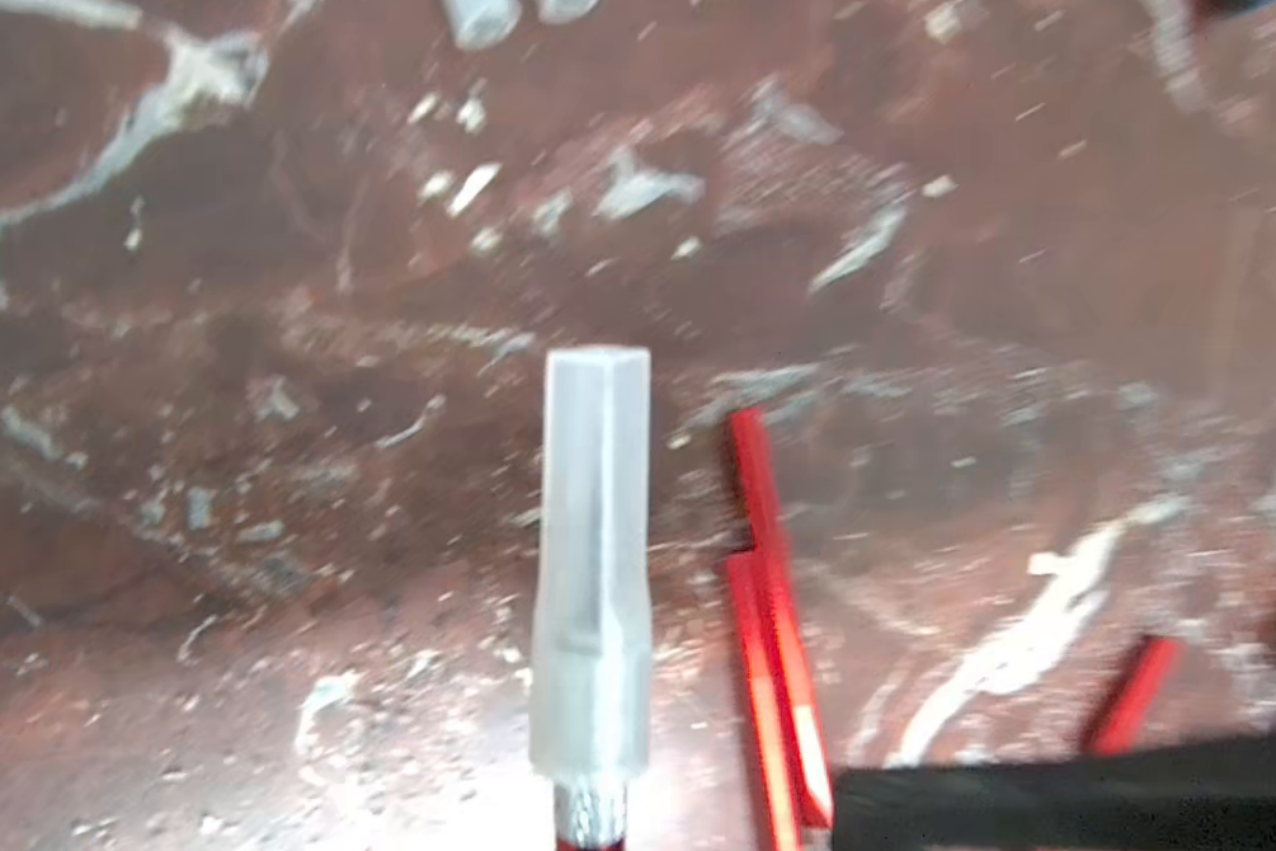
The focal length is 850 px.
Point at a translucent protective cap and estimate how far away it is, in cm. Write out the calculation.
Location: (593, 473)
Endpoints: (589, 786), (599, 346)
Apparent size = sqrt((599 - 589)**2 + (786 - 346)**2) = 440 px
Real size ~ 4.1 cm
Distance = focal length * real size / apparent size = 850 * 4.1 / 440 = 7.9 cm
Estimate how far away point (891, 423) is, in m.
0.22
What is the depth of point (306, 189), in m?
0.17
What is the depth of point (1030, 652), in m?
0.23
